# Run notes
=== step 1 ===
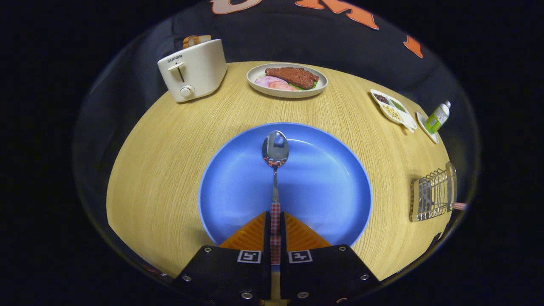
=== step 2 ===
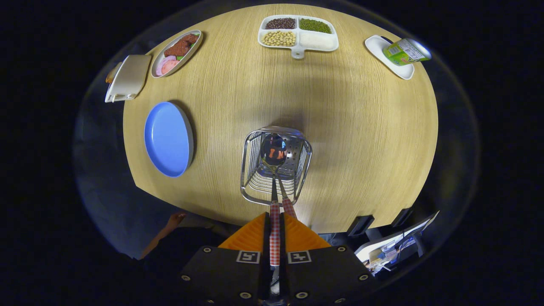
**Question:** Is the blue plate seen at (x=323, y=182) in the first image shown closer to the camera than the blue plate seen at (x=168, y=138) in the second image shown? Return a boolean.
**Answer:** true

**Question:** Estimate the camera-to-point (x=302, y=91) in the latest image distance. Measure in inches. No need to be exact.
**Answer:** 8

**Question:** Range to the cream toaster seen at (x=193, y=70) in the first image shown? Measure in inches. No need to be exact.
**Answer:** 7

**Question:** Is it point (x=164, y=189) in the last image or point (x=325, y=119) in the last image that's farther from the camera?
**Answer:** point (x=164, y=189) in the last image

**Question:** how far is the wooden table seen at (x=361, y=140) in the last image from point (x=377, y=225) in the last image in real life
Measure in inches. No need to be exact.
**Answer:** 13

